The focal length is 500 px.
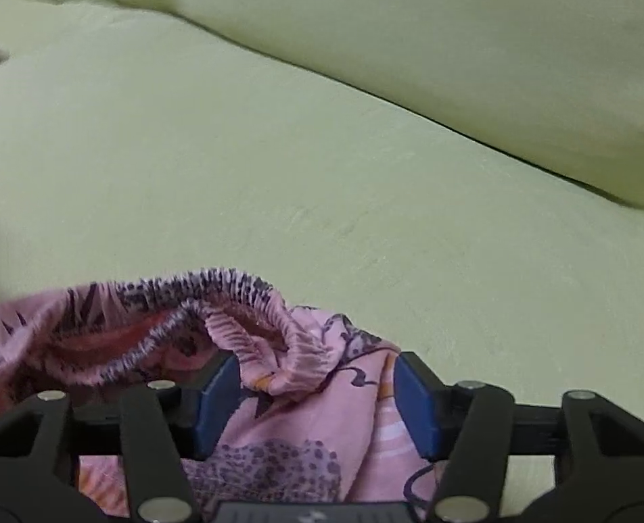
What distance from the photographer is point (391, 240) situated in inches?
13.93

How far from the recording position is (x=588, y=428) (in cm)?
7.5

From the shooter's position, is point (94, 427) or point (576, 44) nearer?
point (94, 427)

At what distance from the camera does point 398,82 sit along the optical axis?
542 millimetres

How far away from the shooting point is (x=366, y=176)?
16.12 inches

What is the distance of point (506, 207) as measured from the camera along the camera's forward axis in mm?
405

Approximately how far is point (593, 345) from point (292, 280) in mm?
208

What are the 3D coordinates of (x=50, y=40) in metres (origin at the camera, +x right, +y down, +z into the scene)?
(-0.395, -0.319, 0.606)

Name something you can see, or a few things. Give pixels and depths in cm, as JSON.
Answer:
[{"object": "green sofa seat", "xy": [314, 157], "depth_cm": 42.1}]

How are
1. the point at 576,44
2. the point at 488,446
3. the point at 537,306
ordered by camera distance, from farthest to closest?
the point at 576,44 > the point at 537,306 > the point at 488,446

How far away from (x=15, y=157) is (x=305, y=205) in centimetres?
26.1

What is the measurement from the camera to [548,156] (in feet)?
1.62

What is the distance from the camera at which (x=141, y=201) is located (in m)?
0.35

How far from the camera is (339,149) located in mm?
437

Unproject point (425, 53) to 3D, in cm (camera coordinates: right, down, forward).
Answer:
(11.3, -22.5, 50.5)

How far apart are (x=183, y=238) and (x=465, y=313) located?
191mm

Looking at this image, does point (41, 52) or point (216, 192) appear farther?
point (41, 52)
